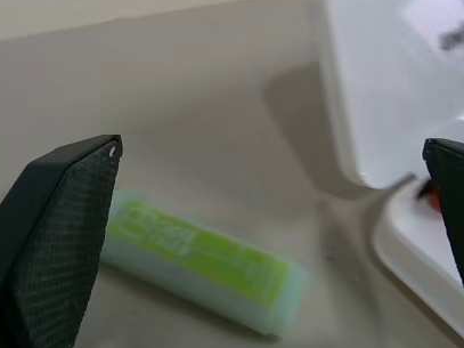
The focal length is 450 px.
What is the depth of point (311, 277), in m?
0.130
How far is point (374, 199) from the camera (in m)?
0.152
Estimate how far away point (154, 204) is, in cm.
13.1
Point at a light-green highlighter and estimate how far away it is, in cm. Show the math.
Location: (206, 267)
Edge pixels: (185, 298), (214, 231)
Size in pixels = sqrt((214 - 185)^2 + (298 - 231)^2) = 73 px
Real size: about 1.9 cm
Depth = focal length * real size / size in pixels = 450 * 1.9 / 73 = 11.7 cm
